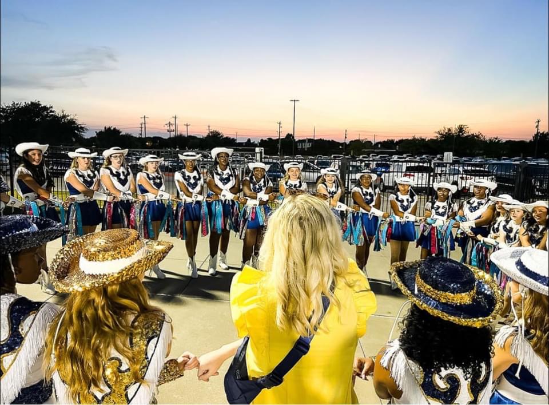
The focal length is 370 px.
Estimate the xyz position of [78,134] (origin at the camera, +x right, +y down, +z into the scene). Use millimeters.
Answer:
(-14735, -5083, 28047)

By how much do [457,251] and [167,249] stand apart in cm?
620

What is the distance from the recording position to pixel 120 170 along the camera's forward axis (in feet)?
17.1

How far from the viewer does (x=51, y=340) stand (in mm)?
1353

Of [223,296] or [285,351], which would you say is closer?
[285,351]

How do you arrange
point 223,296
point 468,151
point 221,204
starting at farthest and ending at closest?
point 468,151 > point 221,204 > point 223,296

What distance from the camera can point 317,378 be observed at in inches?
56.0

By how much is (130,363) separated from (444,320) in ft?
3.66

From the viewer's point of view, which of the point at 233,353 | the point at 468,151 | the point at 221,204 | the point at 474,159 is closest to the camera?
the point at 233,353

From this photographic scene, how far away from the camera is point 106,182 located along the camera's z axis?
16.5 ft

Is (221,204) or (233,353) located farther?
(221,204)

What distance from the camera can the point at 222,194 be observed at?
528 cm

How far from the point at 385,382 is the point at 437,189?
13.2 feet

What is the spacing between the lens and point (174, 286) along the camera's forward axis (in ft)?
15.4

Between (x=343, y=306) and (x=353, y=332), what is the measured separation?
0.11m

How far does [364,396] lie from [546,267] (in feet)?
6.17

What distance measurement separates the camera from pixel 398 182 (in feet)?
16.4

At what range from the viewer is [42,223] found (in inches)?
66.7

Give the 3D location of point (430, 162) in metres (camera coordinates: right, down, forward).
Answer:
(3.56, -0.92, 8.53)

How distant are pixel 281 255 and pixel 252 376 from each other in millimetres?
471

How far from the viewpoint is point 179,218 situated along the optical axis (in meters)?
5.21

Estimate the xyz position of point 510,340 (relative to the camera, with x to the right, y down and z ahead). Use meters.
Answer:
(0.92, 0.54, 1.46)

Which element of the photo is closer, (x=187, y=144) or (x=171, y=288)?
(x=171, y=288)
